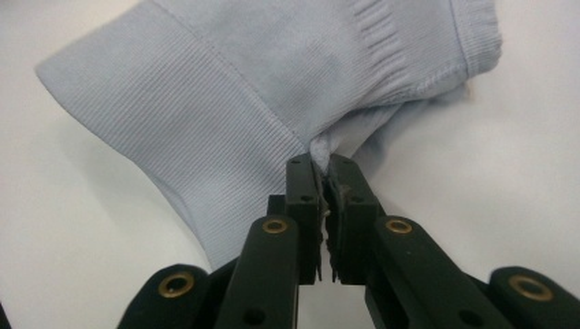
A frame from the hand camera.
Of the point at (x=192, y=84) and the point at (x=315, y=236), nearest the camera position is the point at (x=315, y=236).
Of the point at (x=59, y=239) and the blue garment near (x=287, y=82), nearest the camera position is the blue garment near (x=287, y=82).
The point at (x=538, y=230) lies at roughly 12.3 cm from the camera.
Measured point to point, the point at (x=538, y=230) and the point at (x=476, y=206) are 2.4 cm apart.
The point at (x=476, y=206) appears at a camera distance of 13.0 cm.
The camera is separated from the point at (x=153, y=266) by 13.3 cm.
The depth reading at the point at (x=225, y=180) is 12.3 cm.
